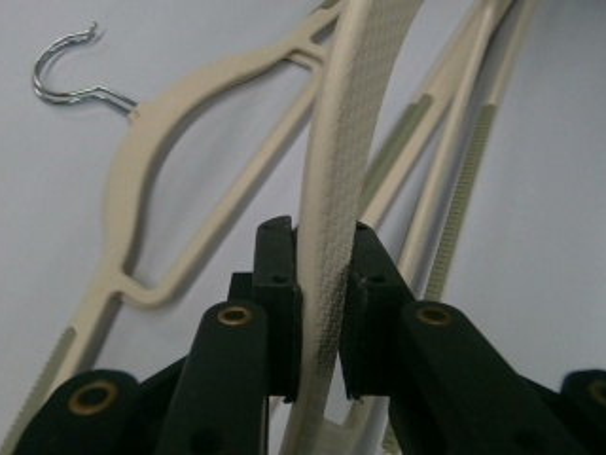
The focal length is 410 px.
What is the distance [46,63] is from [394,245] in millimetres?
220

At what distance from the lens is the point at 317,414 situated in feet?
0.29

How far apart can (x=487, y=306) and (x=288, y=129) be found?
0.391 ft

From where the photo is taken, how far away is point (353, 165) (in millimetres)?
82

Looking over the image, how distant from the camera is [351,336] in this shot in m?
0.08

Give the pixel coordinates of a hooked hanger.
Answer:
(152, 162)

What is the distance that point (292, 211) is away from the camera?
0.19m

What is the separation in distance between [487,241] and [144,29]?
216 mm

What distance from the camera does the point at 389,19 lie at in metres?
0.08

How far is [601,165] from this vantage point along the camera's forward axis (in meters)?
0.19

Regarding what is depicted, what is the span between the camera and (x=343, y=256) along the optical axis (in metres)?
0.09

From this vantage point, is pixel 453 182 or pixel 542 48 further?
pixel 542 48

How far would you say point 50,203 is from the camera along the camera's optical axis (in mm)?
195

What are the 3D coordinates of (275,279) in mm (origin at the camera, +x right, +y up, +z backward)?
(-6, -10, -82)

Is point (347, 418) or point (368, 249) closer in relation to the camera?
point (368, 249)

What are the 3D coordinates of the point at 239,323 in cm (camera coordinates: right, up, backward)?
(-1.1, -1.7, -7.1)

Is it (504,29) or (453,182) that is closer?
(453,182)

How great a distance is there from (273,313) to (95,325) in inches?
5.04
